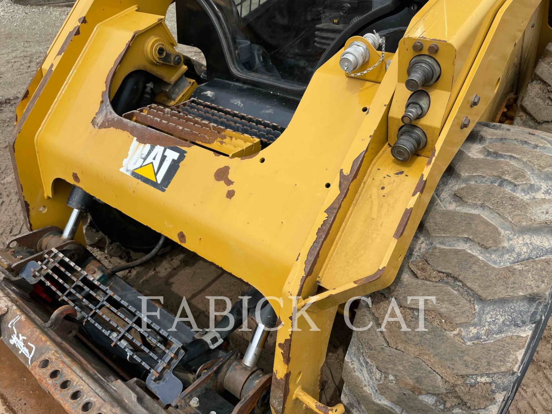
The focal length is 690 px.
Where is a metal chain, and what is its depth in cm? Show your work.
Location: (372, 66)
Opposite edges: (349, 76), (385, 50)
Size in pixels = √((385 − 349)² + (76 − 50)²) = 44 px
Actual size ≈ 9.7 cm
Distance = focal length × actual size ÷ size in pixels = 690 × 9.7 ÷ 44 = 152.1 cm
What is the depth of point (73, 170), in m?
1.90
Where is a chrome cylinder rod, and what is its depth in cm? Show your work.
Location: (255, 346)
Opposite edges: (248, 366), (264, 325)
Size in pixels = √((264 − 248)² + (366 − 325)²) = 44 px
Actual size ≈ 10.3 cm
Distance = focal length × actual size ÷ size in pixels = 690 × 10.3 ÷ 44 = 161.5 cm
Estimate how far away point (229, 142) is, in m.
1.71
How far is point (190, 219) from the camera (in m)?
1.64
